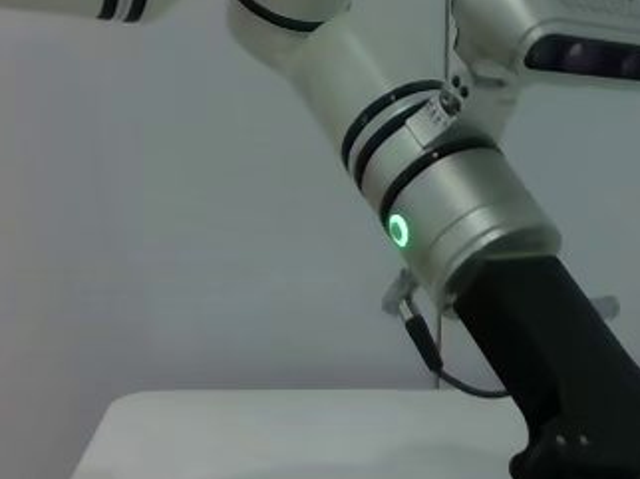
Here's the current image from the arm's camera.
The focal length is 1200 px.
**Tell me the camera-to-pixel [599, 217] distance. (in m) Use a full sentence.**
From the viewpoint of this photo, pixel [599, 217] is 0.816 meters away.

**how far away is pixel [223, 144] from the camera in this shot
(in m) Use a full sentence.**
The range from the camera to pixel [223, 144] is 0.810 meters.

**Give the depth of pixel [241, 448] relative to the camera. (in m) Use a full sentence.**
From the viewpoint of this photo, pixel [241, 448] is 0.733 meters away.

